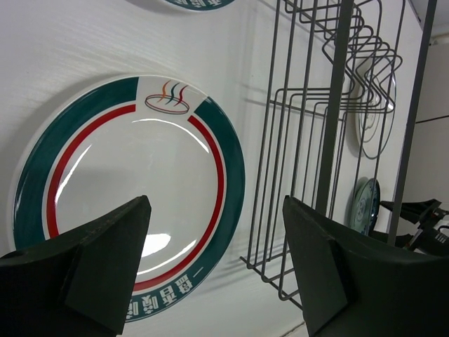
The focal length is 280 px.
does the tool need to go right to center on the small plate seen at (135,136)
Answer yes or no. No
what depth is the small plate seen at (135,136) at
Measure in millimetres. A rough figure will do. Write numbers in words. Two hundred twenty-one millimetres
